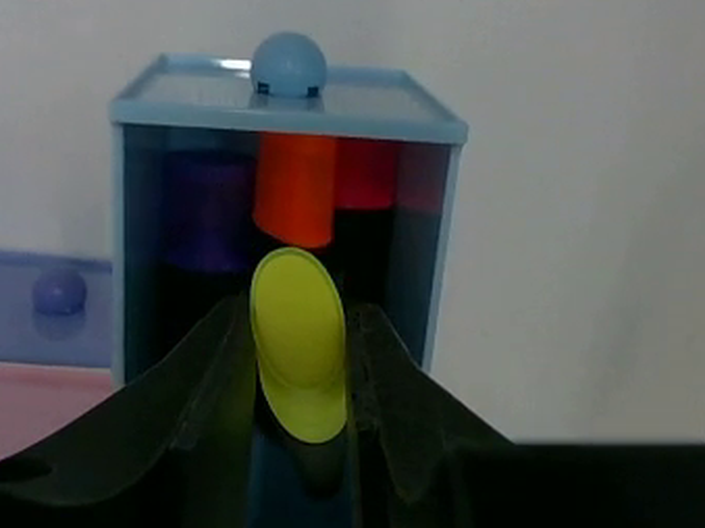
Q: Determine the distance from the pulled-out light blue drawer at <288, 125> to the yellow-capped highlighter at <300, 346>.
A: My estimate is 5.2 centimetres.
Q: Between the pulled-out light blue drawer at <288, 125> and the yellow-capped highlighter at <300, 346>, which is at greater depth?
A: That would be the pulled-out light blue drawer.
Q: is the camera less than 6 centimetres away from the point at <431, 402>
Yes or no?
A: no
Q: The point at <107, 387> or the point at <668, 57>: which one is farther away from the camera?
A: My answer is the point at <668, 57>.
Q: How much distance separates the camera from the point at <211, 344>?
A: Roughly 11.9 centimetres from the viewpoint.
